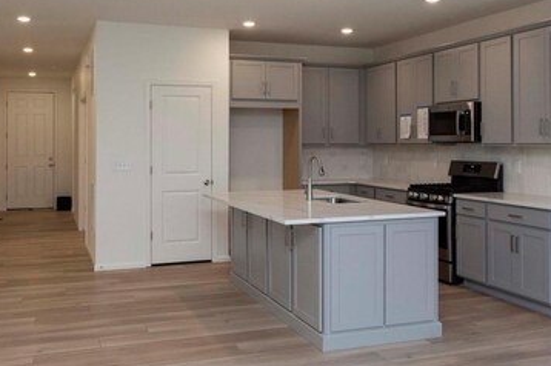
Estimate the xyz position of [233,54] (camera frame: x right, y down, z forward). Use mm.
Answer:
(-489, -1486, 6752)

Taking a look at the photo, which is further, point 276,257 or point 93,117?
point 93,117

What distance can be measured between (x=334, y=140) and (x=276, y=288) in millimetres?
3242

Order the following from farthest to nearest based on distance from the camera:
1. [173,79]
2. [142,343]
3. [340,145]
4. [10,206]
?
[10,206], [340,145], [173,79], [142,343]

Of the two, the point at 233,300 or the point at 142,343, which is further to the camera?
the point at 233,300

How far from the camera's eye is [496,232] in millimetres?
5198

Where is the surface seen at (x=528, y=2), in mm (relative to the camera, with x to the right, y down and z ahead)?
(2320, -1661, 5392)

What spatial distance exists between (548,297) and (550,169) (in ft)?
4.26

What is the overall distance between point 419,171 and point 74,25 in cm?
432

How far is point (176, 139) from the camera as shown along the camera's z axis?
256 inches

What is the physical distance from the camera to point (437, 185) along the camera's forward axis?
6166mm

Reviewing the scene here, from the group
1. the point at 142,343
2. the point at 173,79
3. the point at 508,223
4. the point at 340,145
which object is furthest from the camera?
the point at 340,145

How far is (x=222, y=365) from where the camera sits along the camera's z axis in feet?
12.2

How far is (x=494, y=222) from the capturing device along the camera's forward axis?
17.1ft

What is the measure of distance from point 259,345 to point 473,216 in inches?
97.4

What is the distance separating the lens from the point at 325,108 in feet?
24.6

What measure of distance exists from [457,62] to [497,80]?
60 centimetres

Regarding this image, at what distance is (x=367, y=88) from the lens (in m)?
7.64

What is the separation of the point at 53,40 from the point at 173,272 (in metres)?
3.36

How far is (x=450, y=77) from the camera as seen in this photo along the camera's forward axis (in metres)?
6.15

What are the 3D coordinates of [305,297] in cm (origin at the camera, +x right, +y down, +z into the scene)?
(21, 79, 424)

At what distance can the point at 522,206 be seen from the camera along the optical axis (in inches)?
191
